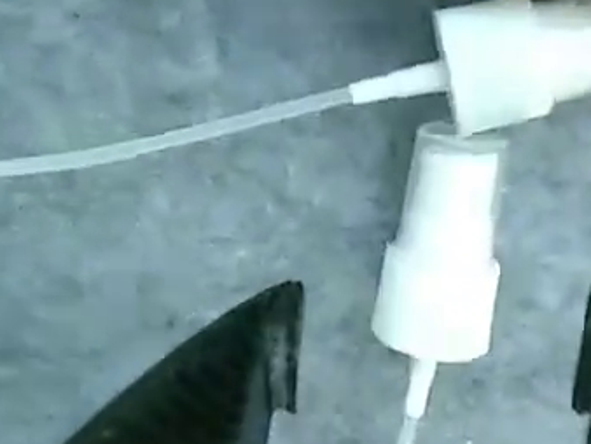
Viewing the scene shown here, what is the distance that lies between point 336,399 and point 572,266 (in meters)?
0.06

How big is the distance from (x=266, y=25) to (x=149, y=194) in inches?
1.68

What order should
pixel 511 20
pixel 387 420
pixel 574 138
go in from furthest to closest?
pixel 387 420 > pixel 574 138 > pixel 511 20

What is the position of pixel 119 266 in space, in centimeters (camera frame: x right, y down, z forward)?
(-3.7, 0.9, 17.2)

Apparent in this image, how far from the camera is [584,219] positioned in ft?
0.51

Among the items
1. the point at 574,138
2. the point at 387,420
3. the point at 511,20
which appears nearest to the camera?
the point at 511,20

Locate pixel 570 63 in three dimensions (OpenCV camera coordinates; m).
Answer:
(0.048, -0.027, 0.131)

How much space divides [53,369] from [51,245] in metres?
0.03

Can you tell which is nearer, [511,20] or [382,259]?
[511,20]

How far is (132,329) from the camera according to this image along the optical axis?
177mm

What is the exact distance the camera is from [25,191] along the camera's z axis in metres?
0.17

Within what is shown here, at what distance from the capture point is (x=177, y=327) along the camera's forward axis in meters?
0.17

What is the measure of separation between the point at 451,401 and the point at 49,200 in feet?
0.31

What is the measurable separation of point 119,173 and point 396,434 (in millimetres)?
82

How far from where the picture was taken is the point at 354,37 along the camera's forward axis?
151 millimetres

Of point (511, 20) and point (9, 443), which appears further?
point (9, 443)

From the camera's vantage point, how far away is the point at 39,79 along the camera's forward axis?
16.1 cm

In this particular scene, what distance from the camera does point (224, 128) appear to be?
160 millimetres

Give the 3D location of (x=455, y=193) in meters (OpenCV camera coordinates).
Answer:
(0.030, -0.005, 0.144)

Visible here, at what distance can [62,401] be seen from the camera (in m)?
0.18

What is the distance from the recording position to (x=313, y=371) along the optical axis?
175mm

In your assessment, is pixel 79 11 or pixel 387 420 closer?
pixel 79 11

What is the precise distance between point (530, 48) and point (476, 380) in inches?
2.99
